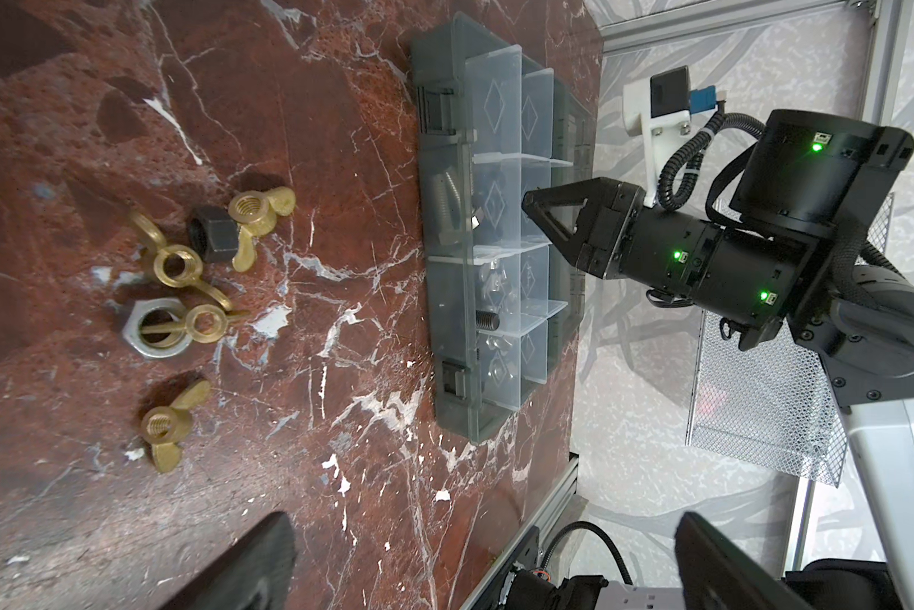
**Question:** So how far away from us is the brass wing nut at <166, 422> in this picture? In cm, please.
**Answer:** 16.7 cm

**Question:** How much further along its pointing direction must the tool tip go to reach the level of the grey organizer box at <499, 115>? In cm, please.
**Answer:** 27.9 cm

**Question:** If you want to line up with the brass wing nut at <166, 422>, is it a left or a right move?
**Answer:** left

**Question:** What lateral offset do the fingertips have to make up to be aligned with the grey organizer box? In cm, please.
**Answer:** right 1.1 cm

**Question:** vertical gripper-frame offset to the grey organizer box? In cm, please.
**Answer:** up 8.8 cm

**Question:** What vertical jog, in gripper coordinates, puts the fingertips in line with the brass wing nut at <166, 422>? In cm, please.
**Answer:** down 2.5 cm

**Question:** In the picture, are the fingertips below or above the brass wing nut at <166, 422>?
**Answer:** below

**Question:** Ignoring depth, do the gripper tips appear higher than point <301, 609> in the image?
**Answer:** yes

